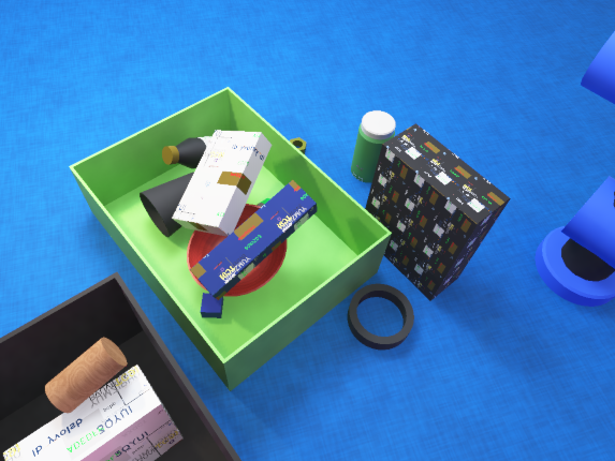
How far is the jar at <370, 144> from me, looking through this camera? A rough figure will do.
approx. 84 centimeters

How far is the box at <254, 240> from me, looking through this camera? A rough figure will do.
approx. 69 centimeters

How far is the cylinder at <85, 375> from me, looking through this camera? A rough figure will do.
approx. 56 centimeters

How far is pixel <423, 118> from me, looking through this camera? A rough figure will do.
approx. 104 centimeters

